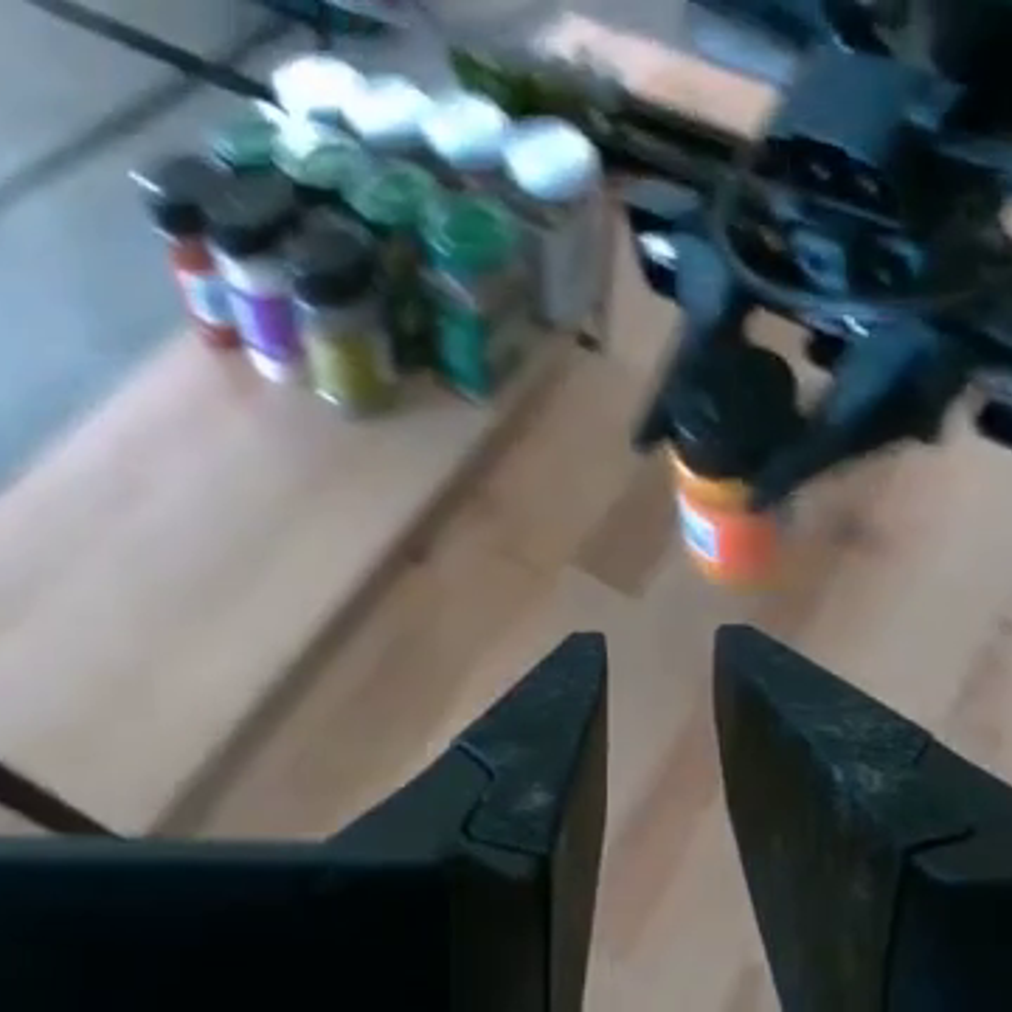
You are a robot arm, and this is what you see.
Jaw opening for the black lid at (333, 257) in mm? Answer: 40
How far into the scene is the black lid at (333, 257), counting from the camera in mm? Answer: 427
